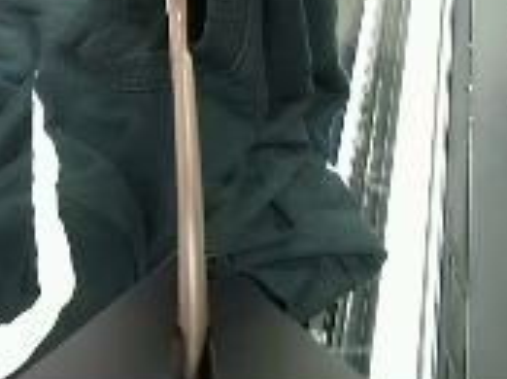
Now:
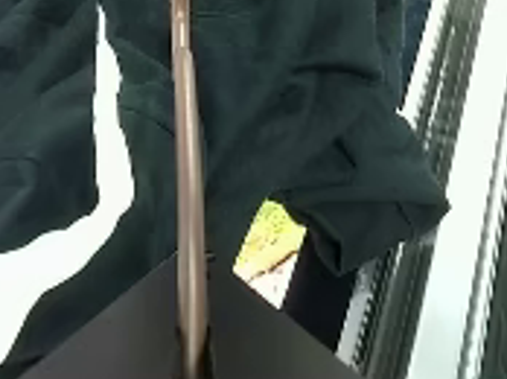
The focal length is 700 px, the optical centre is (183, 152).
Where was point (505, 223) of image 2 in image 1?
[443, 264]
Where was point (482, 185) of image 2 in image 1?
[418, 229]
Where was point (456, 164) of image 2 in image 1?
[392, 212]
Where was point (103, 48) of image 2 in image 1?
[36, 134]
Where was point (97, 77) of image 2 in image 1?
[35, 164]
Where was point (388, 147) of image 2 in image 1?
[323, 202]
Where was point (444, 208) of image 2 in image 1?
[382, 256]
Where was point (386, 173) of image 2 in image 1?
[323, 228]
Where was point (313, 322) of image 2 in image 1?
out of view
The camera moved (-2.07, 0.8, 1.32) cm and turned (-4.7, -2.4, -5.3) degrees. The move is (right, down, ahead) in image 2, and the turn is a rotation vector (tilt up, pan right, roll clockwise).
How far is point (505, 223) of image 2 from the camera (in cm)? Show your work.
In image 1: (443, 264)
Lens distortion: small
Without the rotation = (443, 264) rotated by (4.7, 2.4, 5.3) degrees = (465, 232)
Parallax in x = 465 - 505 = -40 px
Pixels from centre = 465 - 183 = 282 px
Depth = (focal length · move right - pixels from centre · move ahead) / parallax = (700 · (-2.07) - 282 · 1.32) / (-40) = (-1449 - 372.24) / (-40) = -1821.24 / (-40) = 45.5 cm
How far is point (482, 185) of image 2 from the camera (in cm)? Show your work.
In image 1: (418, 229)
Lens distortion: small
Without the rotation = (418, 229) rotated by (4.7, 2.4, 5.3) degrees = (444, 195)
Parallax in x = 444 - 482 = -38 px
Pixels from centre = 444 - 183 = 261 px
Depth = (focal length · move right - pixels from centre · move ahead) / parallax = (700 · (-2.07) - 261 · 1.32) / (-38) = (-1449 - 344.52) / (-38) = -1793.52 / (-38) = 47.2 cm
